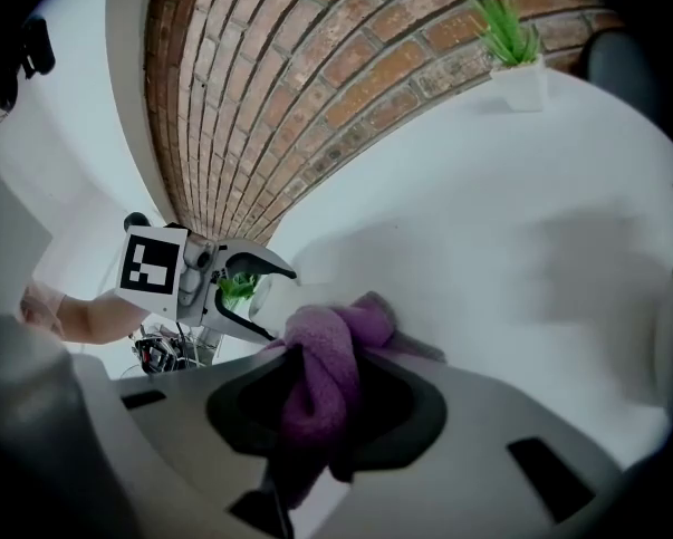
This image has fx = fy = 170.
the point at 385,211 camera depth - 0.17 m
the purple cloth distance from lens - 0.09 m
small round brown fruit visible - nope
the point at 455,136 z distance from camera - 0.13 m
